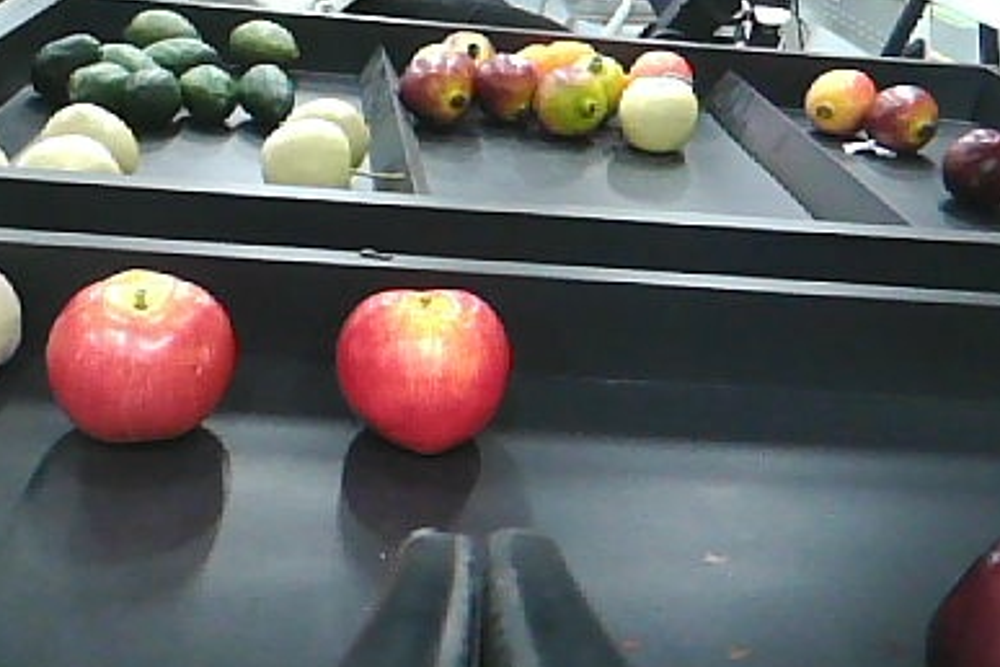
[request] Does the red apple at <140, 347> measure less than 20 centimetres from side to side?
[reply] yes
